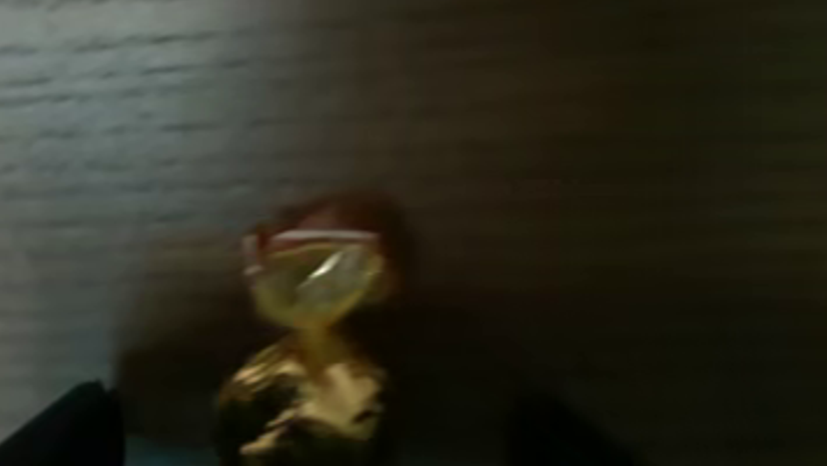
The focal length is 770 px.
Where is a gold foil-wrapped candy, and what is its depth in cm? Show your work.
Pixel: (301, 429)
Edges: (230, 378), (384, 382)
Size in the image = √((384 − 230)² + (382 − 378)²) = 154 px
Physical size ≈ 1.9 cm
Distance = focal length × physical size ÷ size in the image = 770 × 1.9 ÷ 154 = 9.5 cm
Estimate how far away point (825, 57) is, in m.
0.092
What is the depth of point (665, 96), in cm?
9.3
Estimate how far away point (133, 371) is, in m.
0.102
